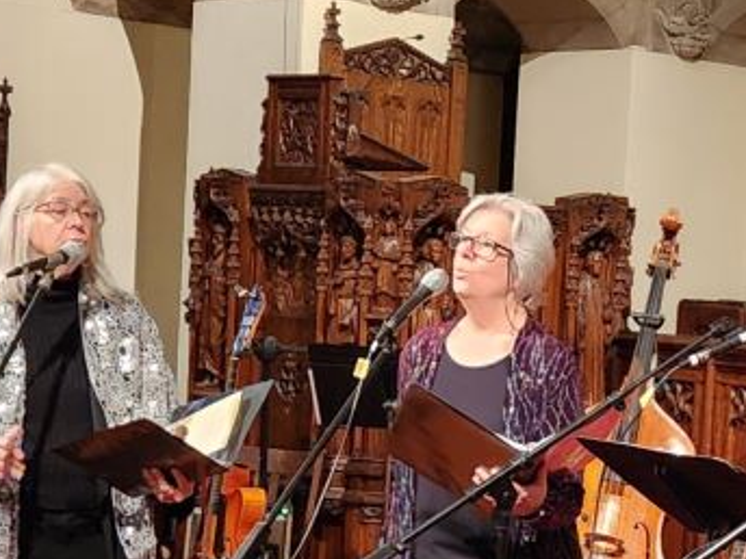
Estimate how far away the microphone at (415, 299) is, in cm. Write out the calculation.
Opposite edges: (369, 348), (446, 271)
Actual span parallel to the image plane ≈ 19.8 cm
Span in pixels = √((446 - 369)² + (348 - 271)²) = 109 px
Focal length ≈ 2160 px
Distance from the camera = focal length · actual span / span in pixels = 2160 · 19.8 / 109 = 392.4 cm
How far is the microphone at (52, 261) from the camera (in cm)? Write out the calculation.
Opposite edges: (6, 277), (84, 245)
Actual span parallel to the image plane ≈ 16.9 cm
Span in pixels = √((84 - 6)² + (277 - 245)²) = 84 px
Distance from the camera = focal length · actual span / span in pixels = 2160 · 16.9 / 84 = 434.6 cm
